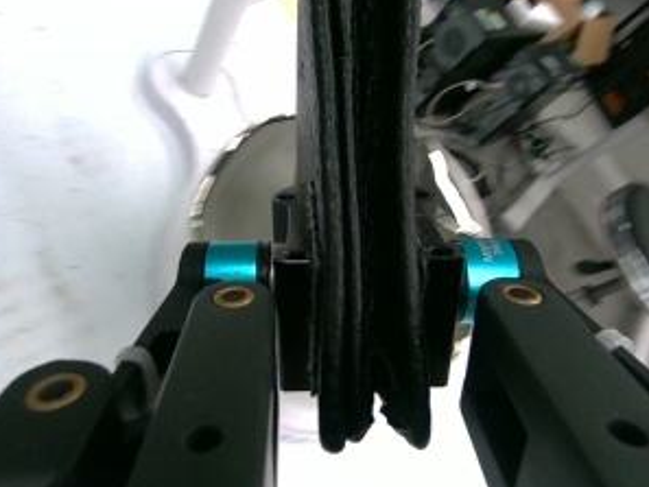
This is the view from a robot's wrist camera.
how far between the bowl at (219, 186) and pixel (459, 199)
The 3D distance between the bowl at (219, 186) and pixel (459, 199) comes to 104 mm.
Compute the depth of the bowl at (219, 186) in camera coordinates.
From where the picture was taken, the bowl at (219, 186) is about 196 mm away.
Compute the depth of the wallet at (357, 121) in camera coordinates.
The range from the camera to the wallet at (357, 121) is 81 mm.
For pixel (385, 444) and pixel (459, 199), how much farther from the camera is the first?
The depth of pixel (385, 444) exceeds that of pixel (459, 199) by 54 mm.
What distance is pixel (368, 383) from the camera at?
The scene depth at pixel (368, 383) is 87 mm.
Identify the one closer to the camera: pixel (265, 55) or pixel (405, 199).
Comparing how far pixel (265, 55) and pixel (405, 199) are from the camera, the nearer is pixel (405, 199).
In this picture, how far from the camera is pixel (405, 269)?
From the look of it, pixel (405, 269) is 83 mm from the camera.
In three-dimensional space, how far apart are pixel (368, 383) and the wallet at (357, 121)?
The distance separating pixel (368, 383) and the wallet at (357, 121) is roughly 47 mm.
